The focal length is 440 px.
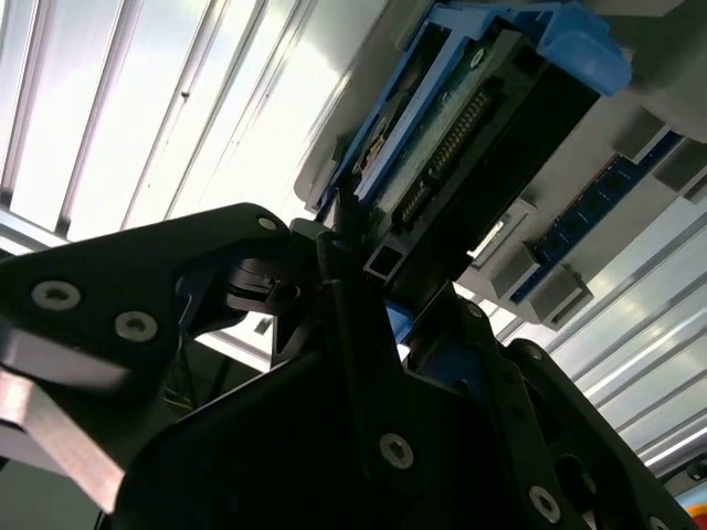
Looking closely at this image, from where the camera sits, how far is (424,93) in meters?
0.136

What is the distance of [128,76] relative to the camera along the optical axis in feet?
0.836

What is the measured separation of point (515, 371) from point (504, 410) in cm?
1.6

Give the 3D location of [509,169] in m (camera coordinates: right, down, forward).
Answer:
(0.037, -0.022, 0.103)

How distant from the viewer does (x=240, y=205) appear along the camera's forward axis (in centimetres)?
10.9

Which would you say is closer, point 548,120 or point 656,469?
point 548,120

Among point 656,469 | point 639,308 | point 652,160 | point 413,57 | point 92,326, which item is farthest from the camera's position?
point 656,469

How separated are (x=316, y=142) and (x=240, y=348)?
0.185 m

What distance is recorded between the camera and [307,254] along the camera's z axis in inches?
4.53

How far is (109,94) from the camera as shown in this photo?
0.855 feet

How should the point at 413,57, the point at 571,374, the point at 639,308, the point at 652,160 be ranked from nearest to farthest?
the point at 413,57 < the point at 652,160 < the point at 639,308 < the point at 571,374

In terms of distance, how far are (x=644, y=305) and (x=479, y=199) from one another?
0.286 m

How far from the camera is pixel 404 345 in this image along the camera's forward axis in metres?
0.129

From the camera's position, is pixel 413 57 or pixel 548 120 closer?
pixel 548 120

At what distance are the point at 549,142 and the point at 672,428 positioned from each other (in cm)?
41.4

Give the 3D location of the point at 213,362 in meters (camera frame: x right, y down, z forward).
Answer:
(-0.431, 0.313, 1.372)

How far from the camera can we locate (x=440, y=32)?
6.43 inches

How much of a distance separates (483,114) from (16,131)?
0.995ft

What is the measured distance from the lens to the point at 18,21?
24.2 centimetres

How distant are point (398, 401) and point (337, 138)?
0.698ft

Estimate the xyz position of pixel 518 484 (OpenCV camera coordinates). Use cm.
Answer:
(2.6, 3.5, 6.9)

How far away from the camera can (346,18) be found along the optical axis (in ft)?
0.765

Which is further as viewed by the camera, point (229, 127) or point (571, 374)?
point (571, 374)
